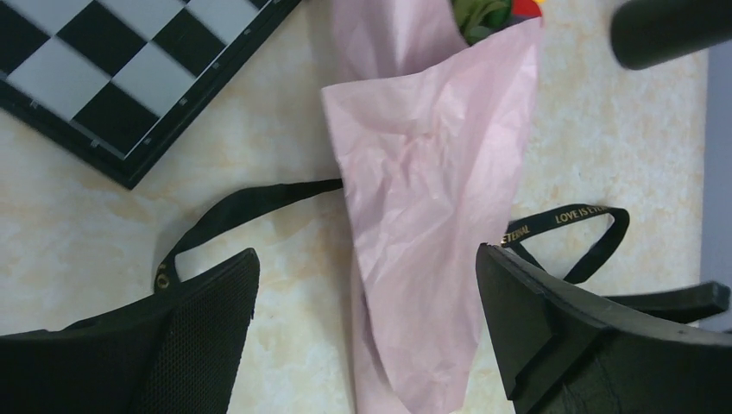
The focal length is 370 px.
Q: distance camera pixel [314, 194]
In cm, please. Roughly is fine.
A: About 32 cm
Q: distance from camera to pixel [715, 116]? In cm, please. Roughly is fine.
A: About 69 cm
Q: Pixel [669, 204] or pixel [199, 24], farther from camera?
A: Pixel [669, 204]
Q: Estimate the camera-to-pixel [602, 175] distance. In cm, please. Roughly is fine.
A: About 53 cm
